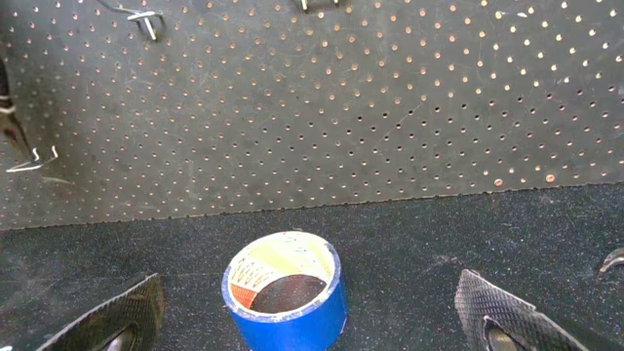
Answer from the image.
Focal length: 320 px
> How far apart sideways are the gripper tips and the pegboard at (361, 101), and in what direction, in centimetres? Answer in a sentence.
Measured sideways from the fingers, the position of the pegboard at (361, 101) is 4.7cm right.
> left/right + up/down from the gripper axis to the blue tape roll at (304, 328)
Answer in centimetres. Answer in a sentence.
Aligning the claw with the blue tape roll at (304, 328) in the end effector's frame takes 0.5cm left and 11.8cm down.
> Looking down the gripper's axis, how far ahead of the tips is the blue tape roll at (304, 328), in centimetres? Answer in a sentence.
In the pointing direction, the distance still to close between the jaws and the blue tape roll at (304, 328) is 6.9cm.
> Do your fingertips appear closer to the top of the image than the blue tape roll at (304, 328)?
Yes.
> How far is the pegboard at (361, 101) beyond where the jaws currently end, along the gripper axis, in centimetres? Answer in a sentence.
Along the tool axis, the pegboard at (361, 101) sits beyond the tool tip by 24.9cm.
